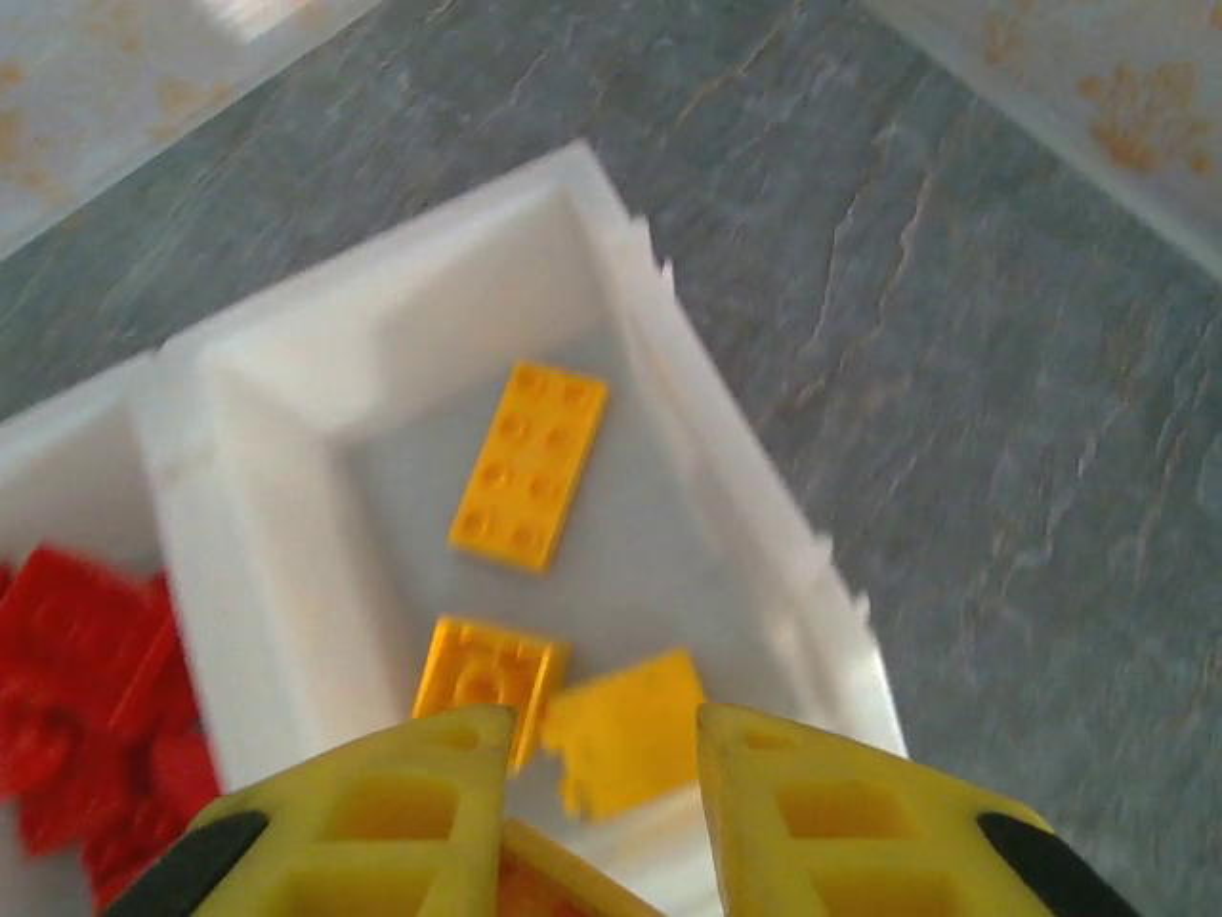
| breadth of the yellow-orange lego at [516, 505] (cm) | 3.2 |
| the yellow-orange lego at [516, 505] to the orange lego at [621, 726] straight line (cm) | 7.6 |
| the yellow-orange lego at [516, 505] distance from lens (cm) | 23.2 |
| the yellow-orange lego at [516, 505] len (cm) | 6.4 |
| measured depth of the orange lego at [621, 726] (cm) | 18.7 |
